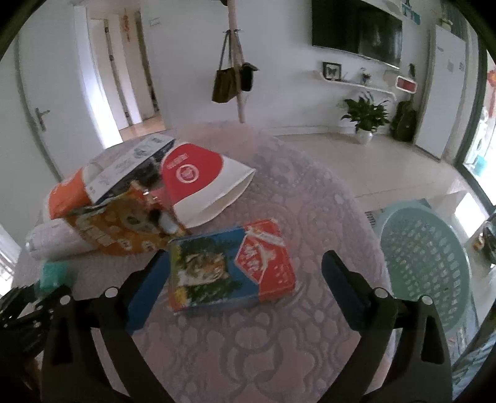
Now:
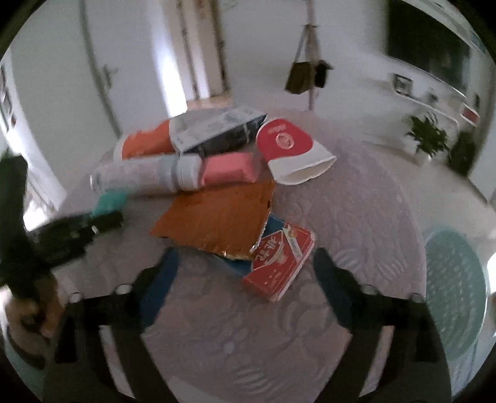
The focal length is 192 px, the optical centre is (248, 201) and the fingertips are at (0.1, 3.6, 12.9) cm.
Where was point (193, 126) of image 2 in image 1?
[106, 170]
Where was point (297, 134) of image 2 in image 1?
[202, 160]
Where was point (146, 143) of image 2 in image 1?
[66, 196]
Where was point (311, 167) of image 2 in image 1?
[224, 196]
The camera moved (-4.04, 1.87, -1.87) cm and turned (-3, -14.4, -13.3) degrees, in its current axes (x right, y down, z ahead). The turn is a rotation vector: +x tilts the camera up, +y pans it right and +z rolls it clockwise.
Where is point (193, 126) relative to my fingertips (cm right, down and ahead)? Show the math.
In image 1: (106, 170)
Lens distortion: too large to triangulate
Depth: about 25.5 cm
Right of the camera: about -7.9 cm
Down from the camera: about -10.9 cm
From the fingertips = (right, down, depth) - fingertips = (-7.9, -10.9, 25.5) - (0.1, 3.6, 12.9) = (-8.0, -14.5, 12.6) cm
Would the fingertips close on that exact spot? no
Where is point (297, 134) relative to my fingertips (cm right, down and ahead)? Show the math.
In image 1: (202, 160)
Lens distortion: too large to triangulate
Depth: about 20.9 cm
Right of the camera: about 5.7 cm
Down from the camera: about -7.9 cm
From the fingertips = (right, down, depth) - fingertips = (5.7, -7.9, 20.9) - (0.1, 3.6, 12.9) = (5.6, -11.5, 8.0) cm
Would the fingertips close on that exact spot? no
